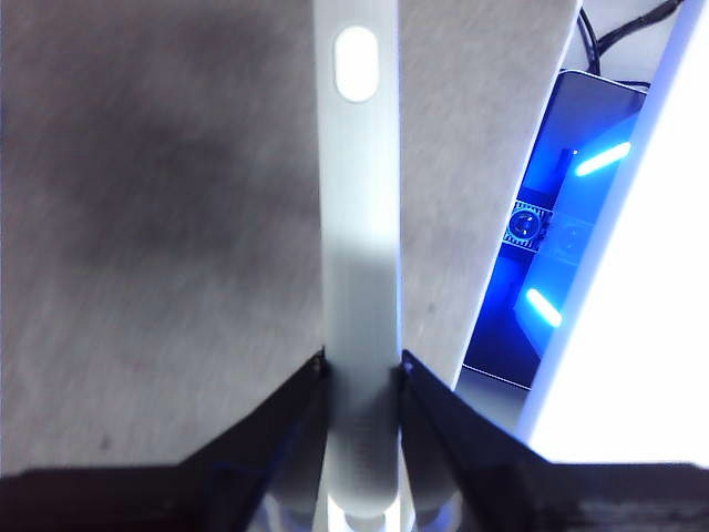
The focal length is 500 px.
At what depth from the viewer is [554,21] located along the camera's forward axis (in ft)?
0.713

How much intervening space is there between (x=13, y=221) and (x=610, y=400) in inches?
11.44

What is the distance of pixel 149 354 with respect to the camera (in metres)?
0.243

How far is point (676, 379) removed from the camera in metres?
0.227

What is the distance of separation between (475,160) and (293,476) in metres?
0.170

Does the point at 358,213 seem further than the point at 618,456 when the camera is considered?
No

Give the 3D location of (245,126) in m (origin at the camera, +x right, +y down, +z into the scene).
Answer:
(-0.053, -0.064, 0.229)

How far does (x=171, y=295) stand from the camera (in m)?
0.239

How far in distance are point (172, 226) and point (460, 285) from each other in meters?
0.137

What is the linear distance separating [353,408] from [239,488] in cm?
5.2

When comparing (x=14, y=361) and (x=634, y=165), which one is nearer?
(x=634, y=165)

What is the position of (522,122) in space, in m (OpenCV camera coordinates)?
(0.070, -0.064, 0.223)

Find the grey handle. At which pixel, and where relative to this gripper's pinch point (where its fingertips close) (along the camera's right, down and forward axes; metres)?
(360, 223), offset (0.000, -0.037, -0.021)

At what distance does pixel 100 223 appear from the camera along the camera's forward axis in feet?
0.779

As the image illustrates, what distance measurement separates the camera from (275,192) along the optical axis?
0.760ft

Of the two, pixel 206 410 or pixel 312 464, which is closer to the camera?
pixel 312 464

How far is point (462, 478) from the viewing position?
0.077m

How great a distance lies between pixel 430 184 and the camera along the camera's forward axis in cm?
22.8
